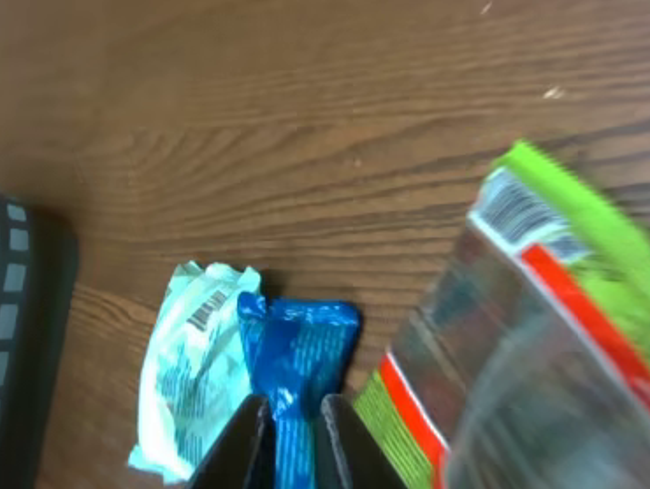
Measured against the printed barcode at (513, 211) and the green packet, the gripper tips sit closer to the green packet.
